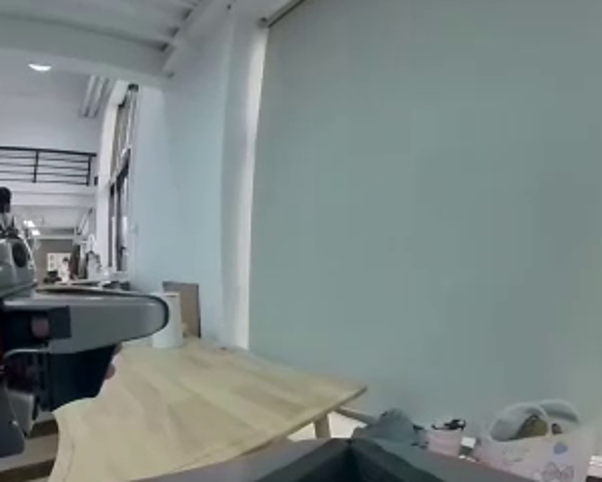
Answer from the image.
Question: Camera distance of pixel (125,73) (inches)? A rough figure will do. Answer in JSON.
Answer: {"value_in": 92}

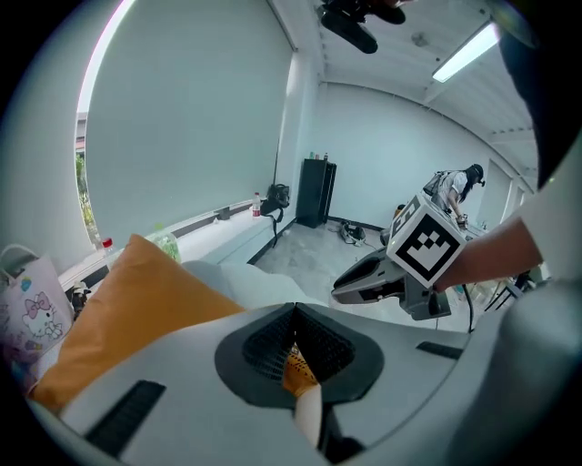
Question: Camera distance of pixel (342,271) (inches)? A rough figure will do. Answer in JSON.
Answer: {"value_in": 50}

